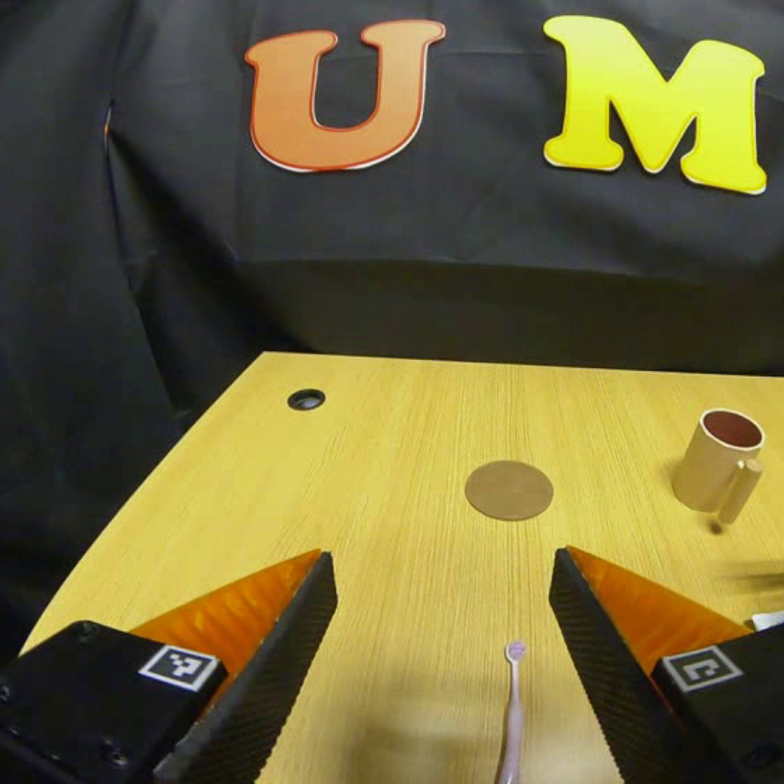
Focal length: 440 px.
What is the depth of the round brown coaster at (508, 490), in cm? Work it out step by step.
Physical size ≈ 8.1 cm
Opposite edges: (466, 480), (550, 501)
Size in pixels = √((550 − 466)² + (501 − 480)²) = 87 px
Distance = focal length × physical size / size in pixels = 440 × 8.1 / 87 = 41.0 cm
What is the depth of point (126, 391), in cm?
61.7
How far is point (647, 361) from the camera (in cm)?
61.9
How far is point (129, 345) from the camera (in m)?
0.609
